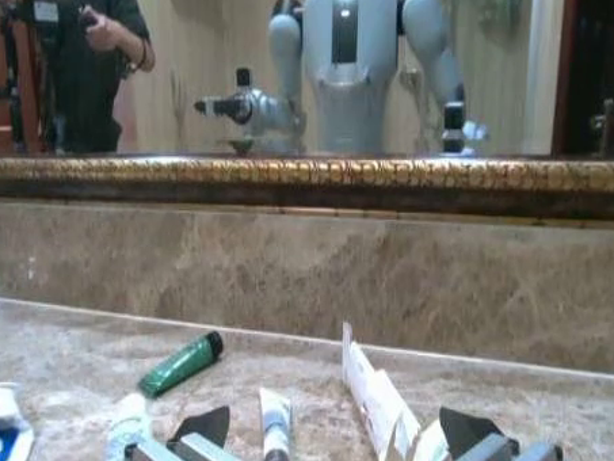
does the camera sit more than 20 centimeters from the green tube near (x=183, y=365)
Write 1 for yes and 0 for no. 1
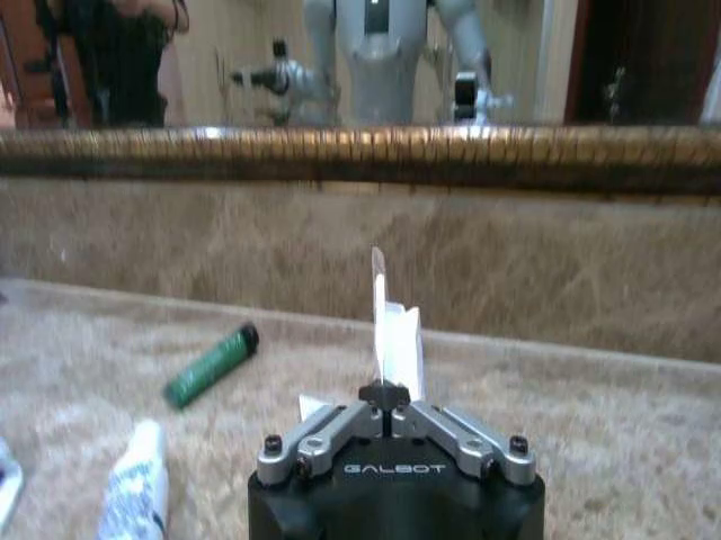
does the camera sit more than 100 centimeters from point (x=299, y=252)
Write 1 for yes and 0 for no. 0
